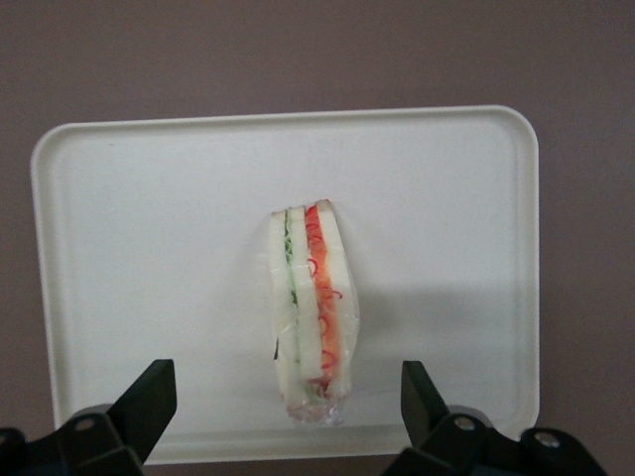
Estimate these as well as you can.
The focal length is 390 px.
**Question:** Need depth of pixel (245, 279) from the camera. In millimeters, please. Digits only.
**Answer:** 301

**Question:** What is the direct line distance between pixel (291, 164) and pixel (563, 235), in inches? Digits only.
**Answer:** 8.7

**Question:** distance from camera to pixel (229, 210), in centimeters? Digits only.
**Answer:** 29.8

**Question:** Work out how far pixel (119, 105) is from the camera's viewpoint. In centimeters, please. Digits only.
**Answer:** 29.4

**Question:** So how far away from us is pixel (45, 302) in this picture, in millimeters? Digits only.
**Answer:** 294

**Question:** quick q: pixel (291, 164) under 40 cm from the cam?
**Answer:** Yes.

